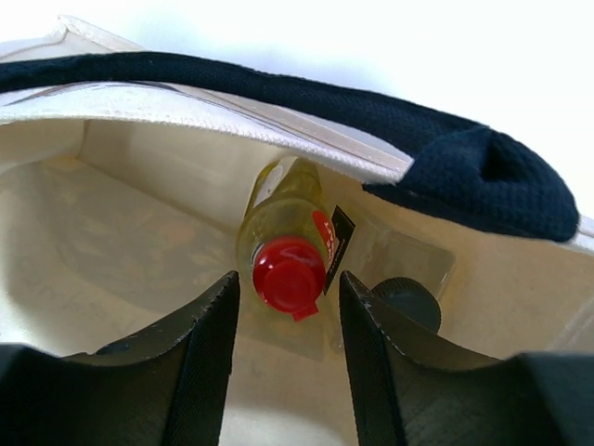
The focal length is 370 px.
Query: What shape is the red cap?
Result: The red cap looks round.
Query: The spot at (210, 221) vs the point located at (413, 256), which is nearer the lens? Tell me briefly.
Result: The point located at (413, 256).
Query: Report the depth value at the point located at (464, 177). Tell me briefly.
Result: 6.9 centimeters from the camera.
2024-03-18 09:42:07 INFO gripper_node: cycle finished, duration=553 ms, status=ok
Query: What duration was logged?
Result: 553 ms
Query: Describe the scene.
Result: A black two-fingered gripper reaches into a cream-coloured container or bag with a dark fabric strip along its edge. Inside are a yellowish bottle with a red cap and a clear container with a dark round top.
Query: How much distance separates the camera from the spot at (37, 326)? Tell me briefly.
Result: Roughly 15.7 centimeters.
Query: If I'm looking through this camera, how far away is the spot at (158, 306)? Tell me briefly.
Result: It's roughly 20.6 centimeters from the lens.
